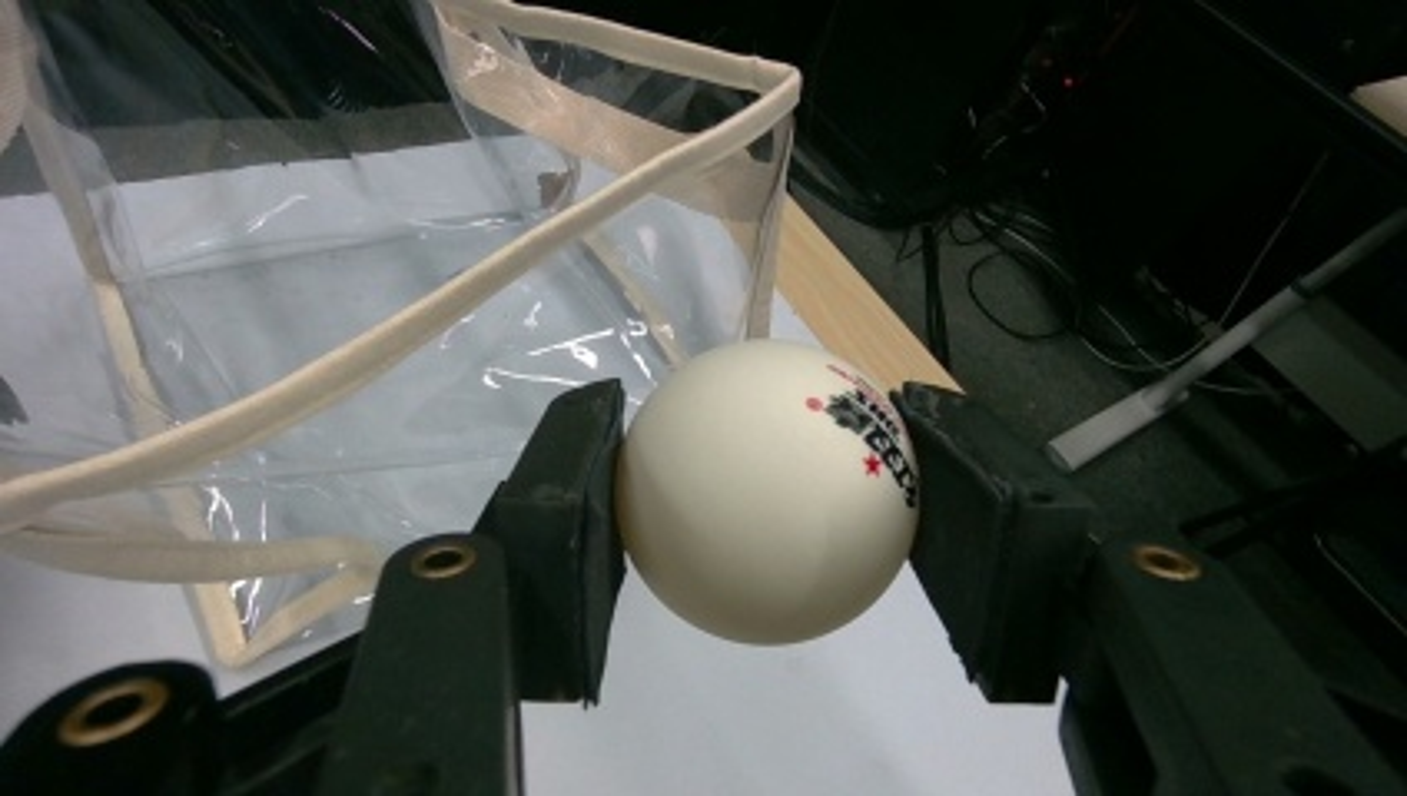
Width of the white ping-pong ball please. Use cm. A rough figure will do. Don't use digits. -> four centimetres
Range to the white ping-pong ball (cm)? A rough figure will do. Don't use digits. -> eight centimetres
